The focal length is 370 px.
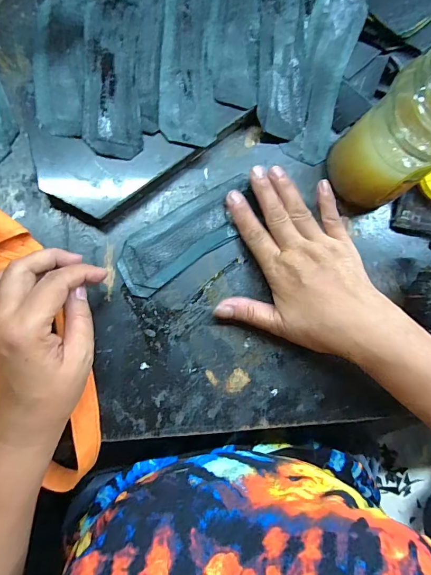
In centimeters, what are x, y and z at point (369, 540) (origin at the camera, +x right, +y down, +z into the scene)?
(8.3, 13.7, 19.7)

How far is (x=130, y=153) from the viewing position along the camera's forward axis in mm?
313

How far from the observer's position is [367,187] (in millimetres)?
331

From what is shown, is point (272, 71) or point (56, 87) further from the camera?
point (272, 71)

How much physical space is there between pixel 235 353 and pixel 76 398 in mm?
138

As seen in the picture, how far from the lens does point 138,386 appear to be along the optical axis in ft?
1.02

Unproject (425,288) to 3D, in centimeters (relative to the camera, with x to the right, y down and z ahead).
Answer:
(18.7, 0.1, 33.2)

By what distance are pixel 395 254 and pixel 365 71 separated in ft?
0.58

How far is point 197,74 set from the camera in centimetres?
33.0

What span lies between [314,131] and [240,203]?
11.2 centimetres

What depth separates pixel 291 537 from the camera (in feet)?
0.69

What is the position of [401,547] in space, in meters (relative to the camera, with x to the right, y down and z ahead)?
(0.099, 0.139, 0.195)

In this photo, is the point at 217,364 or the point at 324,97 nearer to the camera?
the point at 217,364

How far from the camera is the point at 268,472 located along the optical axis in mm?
294

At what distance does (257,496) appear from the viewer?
0.27 meters

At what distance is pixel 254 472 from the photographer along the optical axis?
29.2cm

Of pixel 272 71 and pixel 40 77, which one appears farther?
pixel 272 71

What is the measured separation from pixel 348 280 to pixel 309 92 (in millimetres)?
189

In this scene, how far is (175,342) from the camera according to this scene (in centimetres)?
32.0

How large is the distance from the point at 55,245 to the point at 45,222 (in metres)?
0.02

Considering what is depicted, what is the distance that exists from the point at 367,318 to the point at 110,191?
0.758ft
